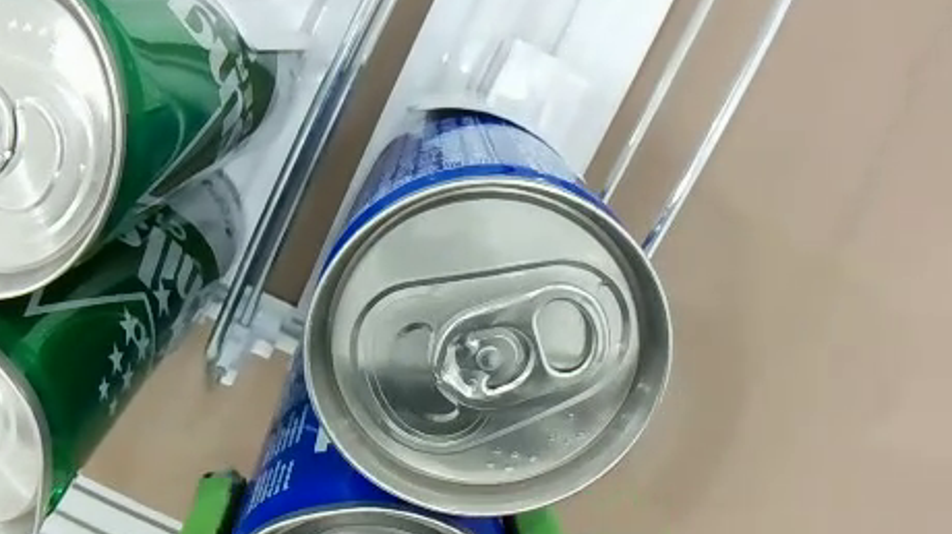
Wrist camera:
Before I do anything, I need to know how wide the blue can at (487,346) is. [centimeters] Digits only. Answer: 5.1
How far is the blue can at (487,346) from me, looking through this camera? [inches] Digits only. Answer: 4.0
